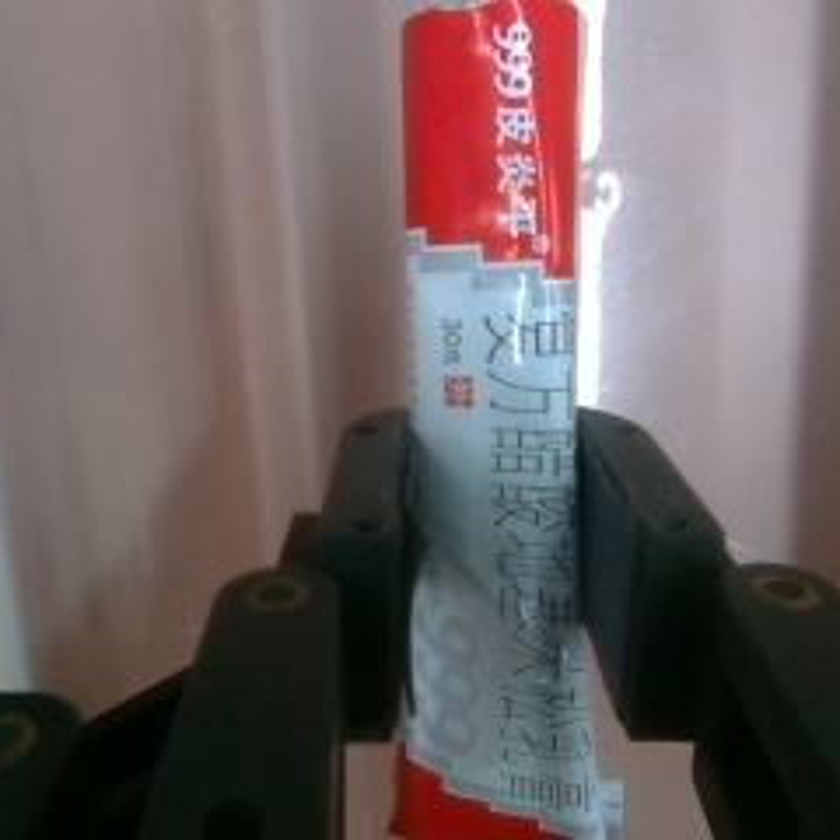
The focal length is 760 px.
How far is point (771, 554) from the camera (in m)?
0.202
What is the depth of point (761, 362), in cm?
18.9
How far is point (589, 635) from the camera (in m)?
0.081
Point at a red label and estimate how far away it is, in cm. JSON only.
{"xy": [488, 54], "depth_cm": 6.7}
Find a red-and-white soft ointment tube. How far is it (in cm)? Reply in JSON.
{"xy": [498, 778], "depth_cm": 8.7}
